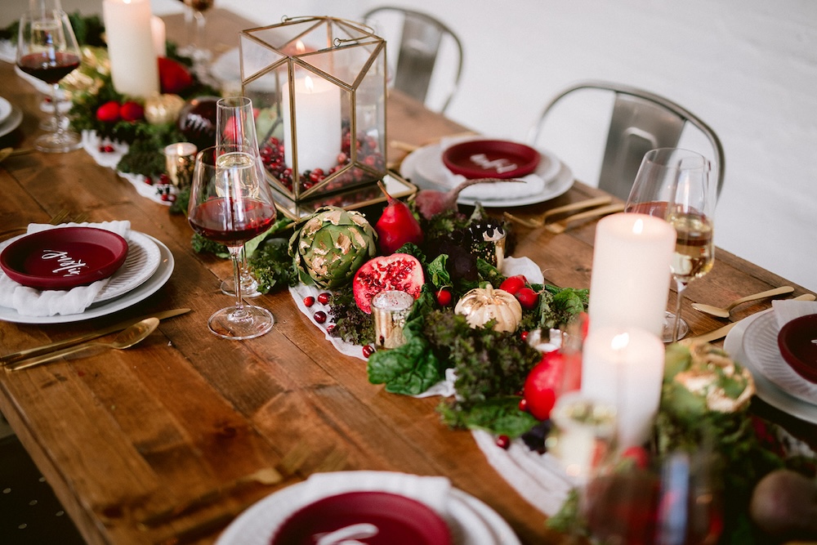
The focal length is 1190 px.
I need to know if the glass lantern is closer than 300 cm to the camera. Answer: Yep
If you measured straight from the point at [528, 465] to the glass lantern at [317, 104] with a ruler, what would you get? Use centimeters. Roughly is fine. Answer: 58
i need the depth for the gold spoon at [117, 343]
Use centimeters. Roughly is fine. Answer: 137
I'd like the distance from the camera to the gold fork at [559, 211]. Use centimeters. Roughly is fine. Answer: 168
